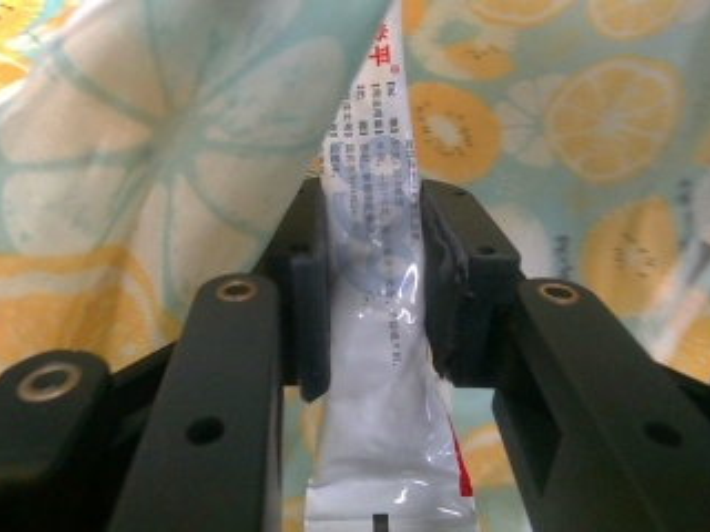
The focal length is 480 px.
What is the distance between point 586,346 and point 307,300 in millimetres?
44

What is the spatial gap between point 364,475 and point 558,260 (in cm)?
13.2

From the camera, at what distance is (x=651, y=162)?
18.3 centimetres

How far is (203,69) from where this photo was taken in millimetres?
94

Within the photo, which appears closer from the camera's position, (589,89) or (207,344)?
(207,344)

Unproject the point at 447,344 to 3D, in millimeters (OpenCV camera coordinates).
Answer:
(17, 14, 88)

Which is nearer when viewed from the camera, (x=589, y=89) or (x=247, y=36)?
(x=247, y=36)

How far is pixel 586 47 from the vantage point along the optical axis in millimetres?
203

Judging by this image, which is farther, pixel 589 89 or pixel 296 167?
pixel 589 89

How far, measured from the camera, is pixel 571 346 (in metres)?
0.068

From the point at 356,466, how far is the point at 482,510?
0.278 feet

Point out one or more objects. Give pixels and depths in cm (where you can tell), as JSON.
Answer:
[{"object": "packet", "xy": [382, 333], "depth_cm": 9.3}, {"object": "bag", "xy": [147, 145]}]

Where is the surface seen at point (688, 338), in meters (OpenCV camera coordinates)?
(0.128, 0.028, 0.188)

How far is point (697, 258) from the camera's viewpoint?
0.189m

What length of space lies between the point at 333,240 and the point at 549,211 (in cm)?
12.8

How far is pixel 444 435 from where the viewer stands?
0.295ft

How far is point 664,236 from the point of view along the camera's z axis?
0.171 m

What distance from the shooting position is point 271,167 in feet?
0.308
